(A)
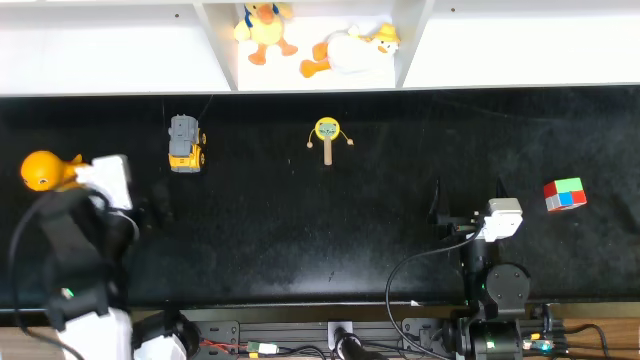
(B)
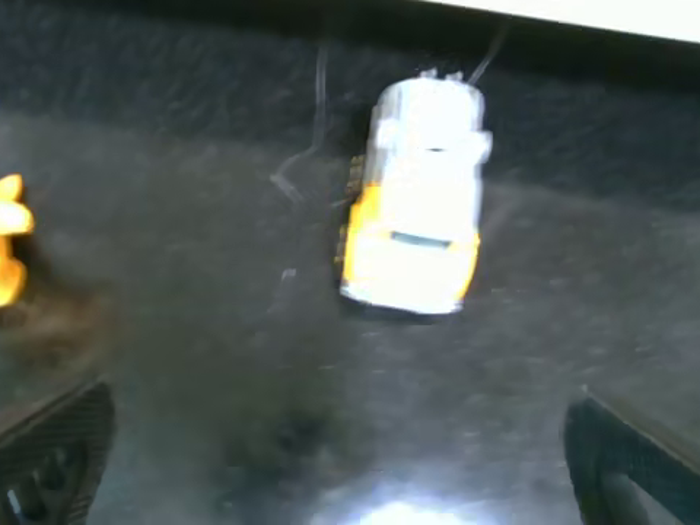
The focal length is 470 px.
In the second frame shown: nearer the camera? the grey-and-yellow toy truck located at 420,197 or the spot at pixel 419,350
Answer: the grey-and-yellow toy truck located at 420,197
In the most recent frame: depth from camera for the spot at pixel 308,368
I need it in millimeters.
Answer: approx. 242 millimeters
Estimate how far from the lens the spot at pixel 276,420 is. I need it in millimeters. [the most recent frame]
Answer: approx. 232 millimeters
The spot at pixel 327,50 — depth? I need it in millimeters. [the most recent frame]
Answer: approx. 310 millimeters
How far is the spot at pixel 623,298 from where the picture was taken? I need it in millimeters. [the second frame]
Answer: approx. 272 millimeters
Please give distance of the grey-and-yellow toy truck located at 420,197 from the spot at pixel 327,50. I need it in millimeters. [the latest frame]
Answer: approx. 159 millimeters
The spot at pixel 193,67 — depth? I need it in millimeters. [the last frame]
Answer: approx. 294 millimeters
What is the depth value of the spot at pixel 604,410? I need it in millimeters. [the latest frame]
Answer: approx. 89 millimeters
